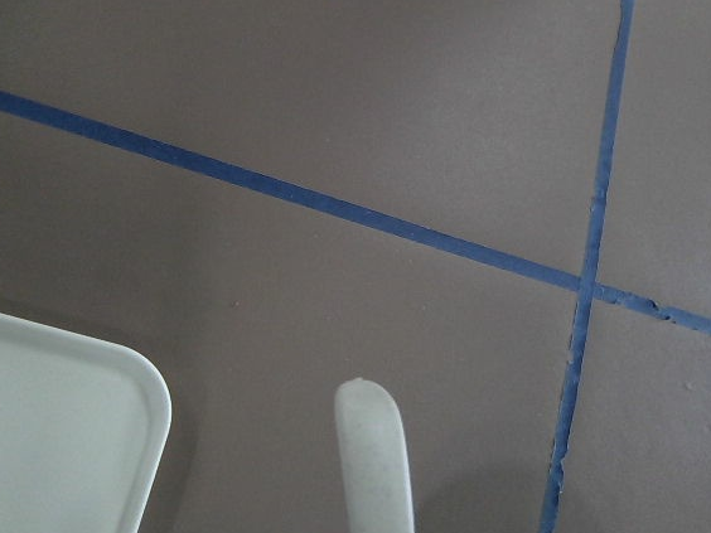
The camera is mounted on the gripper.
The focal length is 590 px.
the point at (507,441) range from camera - 32.7cm
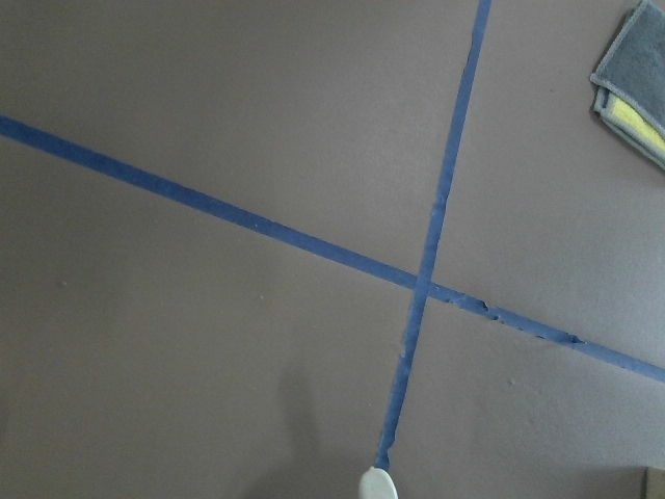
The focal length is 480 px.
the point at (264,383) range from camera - 27.4cm
